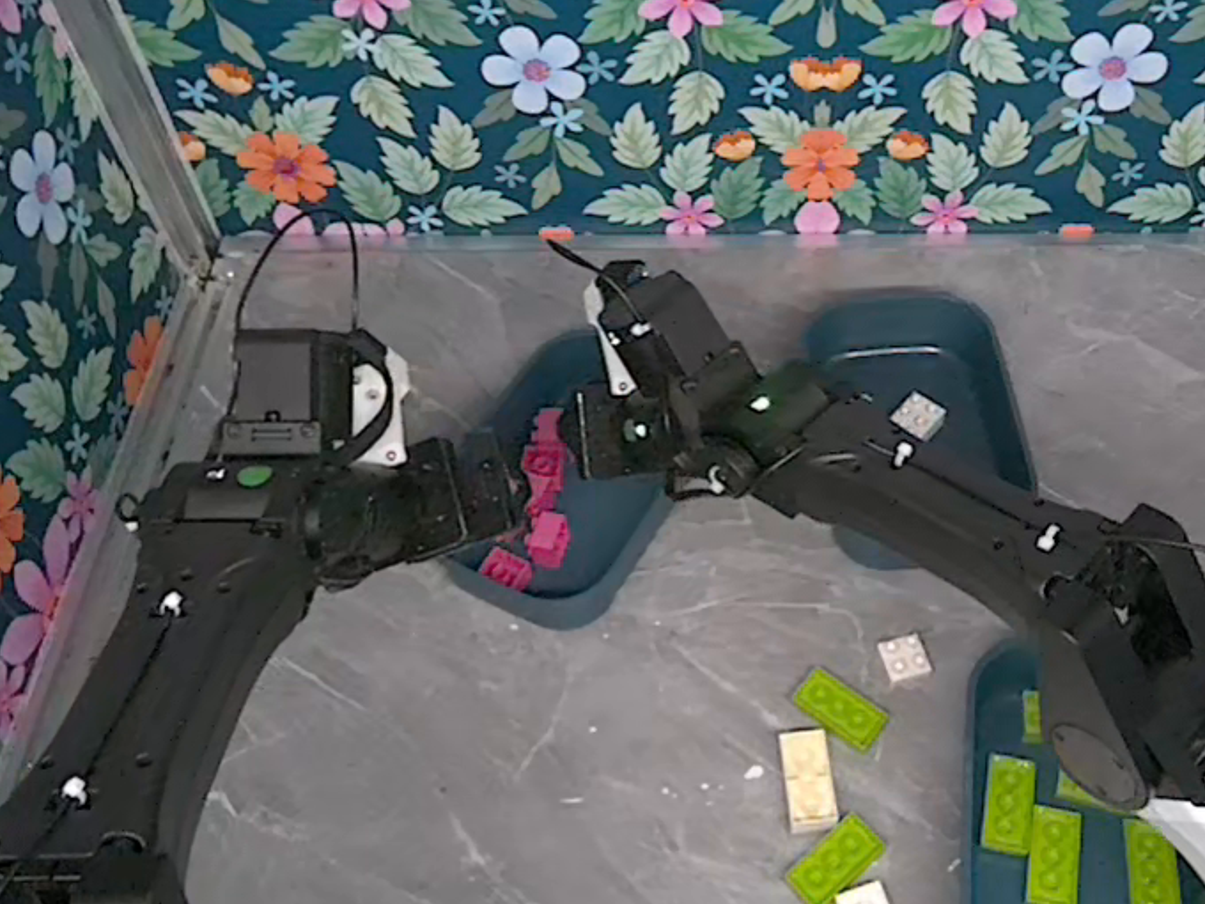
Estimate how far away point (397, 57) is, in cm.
110.1
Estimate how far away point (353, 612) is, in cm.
98.4
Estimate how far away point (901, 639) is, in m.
0.958
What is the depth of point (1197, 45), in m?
1.100
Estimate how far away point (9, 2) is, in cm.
97.4
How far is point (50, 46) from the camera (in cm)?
103.3
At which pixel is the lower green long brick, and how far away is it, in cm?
(851, 846), 87.0 cm
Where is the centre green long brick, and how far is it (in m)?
(1012, 802), 0.884 m
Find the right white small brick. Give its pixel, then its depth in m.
(904, 660), 0.950 m
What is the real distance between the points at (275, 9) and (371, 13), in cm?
7.5
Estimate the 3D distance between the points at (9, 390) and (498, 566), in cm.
39.4
